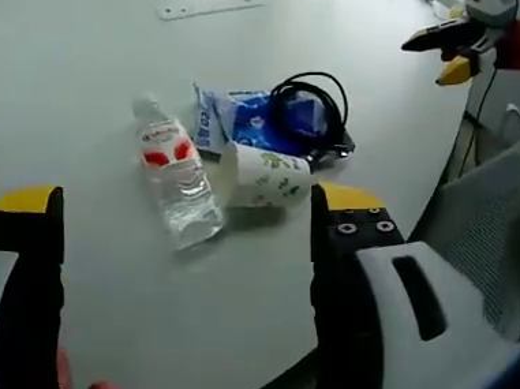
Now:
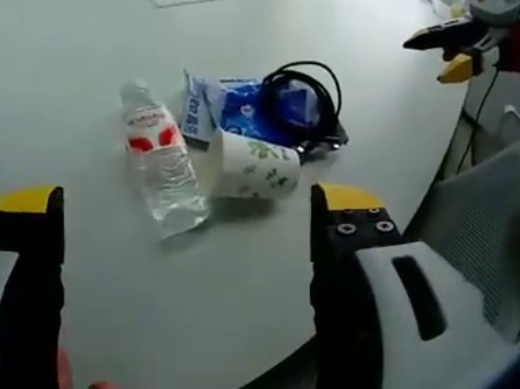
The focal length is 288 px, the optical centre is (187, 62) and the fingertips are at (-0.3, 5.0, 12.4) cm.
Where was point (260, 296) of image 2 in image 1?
[274, 301]
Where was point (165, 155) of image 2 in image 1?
[181, 169]
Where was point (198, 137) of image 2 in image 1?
[210, 149]
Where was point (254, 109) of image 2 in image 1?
[263, 121]
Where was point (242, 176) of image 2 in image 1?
[256, 187]
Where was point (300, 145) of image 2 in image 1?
[309, 154]
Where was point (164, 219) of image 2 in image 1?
[182, 230]
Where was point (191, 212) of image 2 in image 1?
[208, 222]
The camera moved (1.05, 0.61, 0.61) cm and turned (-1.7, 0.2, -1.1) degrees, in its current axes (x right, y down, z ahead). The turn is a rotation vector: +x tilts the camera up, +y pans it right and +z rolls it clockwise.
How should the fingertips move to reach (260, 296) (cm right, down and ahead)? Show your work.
In image 1: (274, 301)
Lens distortion: too large to triangulate
Depth by eye ≈ 18.3 cm
Right of the camera ≈ 6.3 cm
Down from the camera ≈ 20.3 cm
From the fingertips = (right, down, depth) - fingertips = (6.3, 20.3, 18.3) - (-0.3, 5.0, 12.4) = (6.6, 15.3, 5.9) cm
Would closing now pinch that exact spot? no
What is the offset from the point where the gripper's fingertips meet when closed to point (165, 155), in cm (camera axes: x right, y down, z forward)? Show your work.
In image 1: (181, 169)
Lens distortion: small
With the camera's turn undone = (181, 169) rotated by (1.7, -0.2, 1.1) degrees = (178, 159)
Disparity in x = 178 - 165 = 13 px
Pixels from centre = 178 - 187 = -9 px
Depth = (focal length · move right - pixels from centre · move ahead) / disparity = (288 · 1.05 - (-9) · 0.61) / 13 = (302.4 - (-5.49)) / 13 = 307.89 / 13 = 23.7 cm
Right of the camera ≈ -1.9 cm
Down from the camera ≈ 7.9 cm
From the fingertips = (right, down, depth) - fingertips = (-1.9, 7.9, 23.7) - (-0.3, 5.0, 12.4) = (-1.6, 2.9, 11.3) cm
Would closing now pinch that exact spot? no
